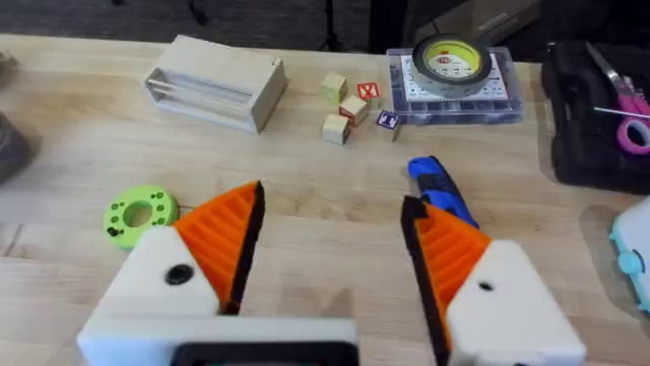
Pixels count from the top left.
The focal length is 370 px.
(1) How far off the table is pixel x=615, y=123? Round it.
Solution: 7 centimeters
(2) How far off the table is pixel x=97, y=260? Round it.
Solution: 0 centimeters
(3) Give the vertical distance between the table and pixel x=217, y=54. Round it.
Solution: 5 centimeters
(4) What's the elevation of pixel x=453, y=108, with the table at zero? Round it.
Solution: 3 centimeters
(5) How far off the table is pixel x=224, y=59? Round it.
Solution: 5 centimeters
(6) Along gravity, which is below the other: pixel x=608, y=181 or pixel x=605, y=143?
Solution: pixel x=608, y=181
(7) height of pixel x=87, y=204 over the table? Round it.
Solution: 0 centimeters
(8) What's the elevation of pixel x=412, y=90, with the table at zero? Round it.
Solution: 3 centimeters
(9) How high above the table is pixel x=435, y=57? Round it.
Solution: 4 centimeters
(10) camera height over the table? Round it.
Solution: 45 centimeters
